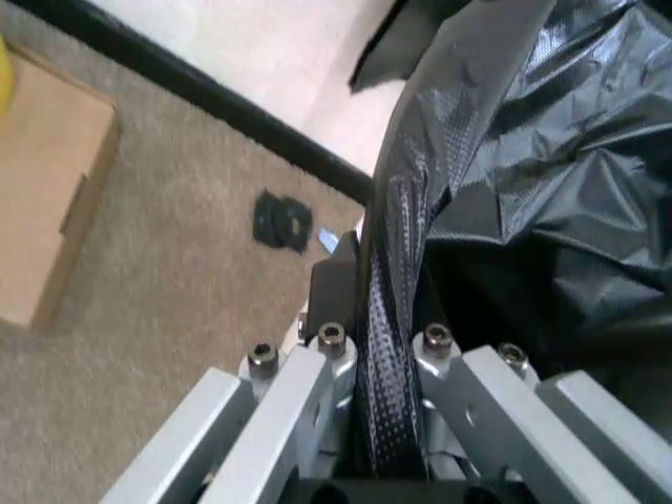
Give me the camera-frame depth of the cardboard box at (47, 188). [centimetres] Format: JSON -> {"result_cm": 32.0}
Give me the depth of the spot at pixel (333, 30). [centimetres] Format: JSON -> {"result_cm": 36.6}
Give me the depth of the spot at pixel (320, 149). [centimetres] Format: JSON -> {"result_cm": 50.7}
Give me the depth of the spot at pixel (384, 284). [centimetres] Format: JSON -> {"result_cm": 9.1}
